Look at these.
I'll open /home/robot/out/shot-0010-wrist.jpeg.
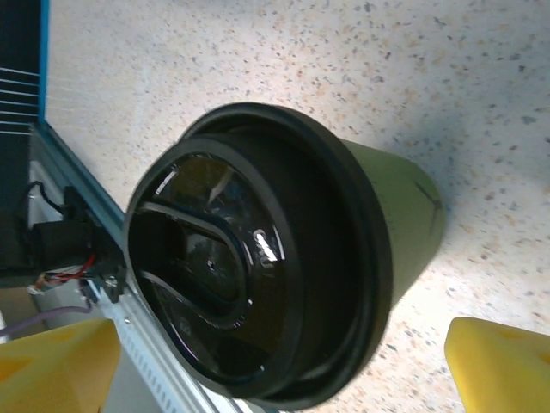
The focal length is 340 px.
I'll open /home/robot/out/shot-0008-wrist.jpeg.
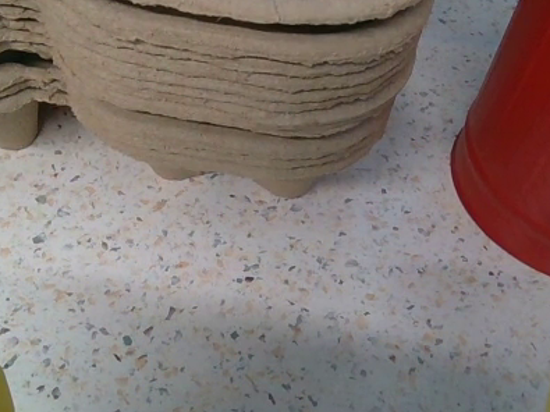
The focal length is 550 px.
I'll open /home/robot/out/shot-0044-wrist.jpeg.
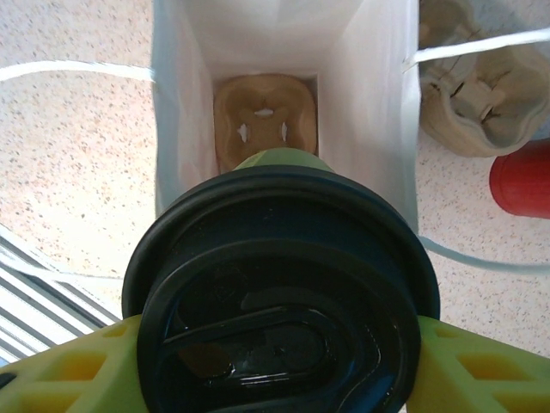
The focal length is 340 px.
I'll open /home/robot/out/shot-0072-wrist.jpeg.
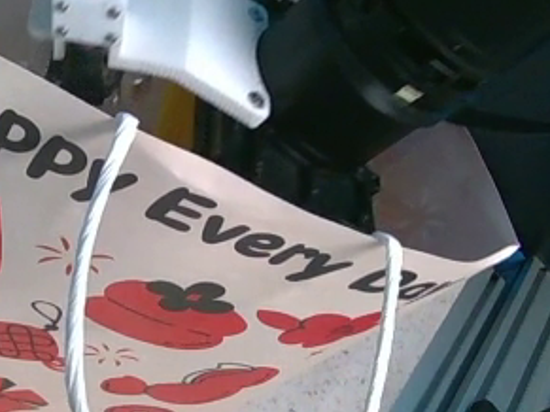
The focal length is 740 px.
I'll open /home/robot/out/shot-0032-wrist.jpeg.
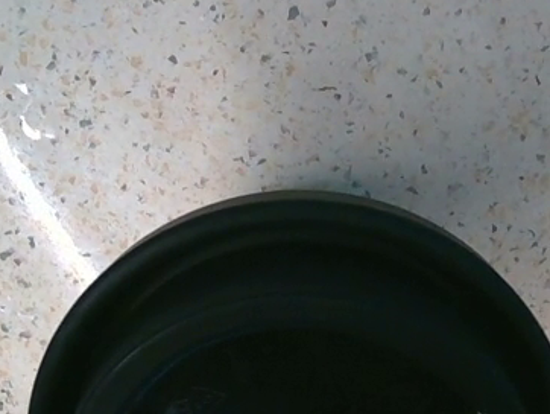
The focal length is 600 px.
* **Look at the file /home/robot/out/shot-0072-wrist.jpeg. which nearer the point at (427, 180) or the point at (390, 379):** the point at (427, 180)
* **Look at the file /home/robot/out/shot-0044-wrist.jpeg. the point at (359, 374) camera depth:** 8.2cm
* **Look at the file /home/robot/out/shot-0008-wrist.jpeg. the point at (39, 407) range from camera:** 15.6cm
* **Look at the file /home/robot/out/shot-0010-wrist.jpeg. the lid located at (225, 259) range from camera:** 8.8cm
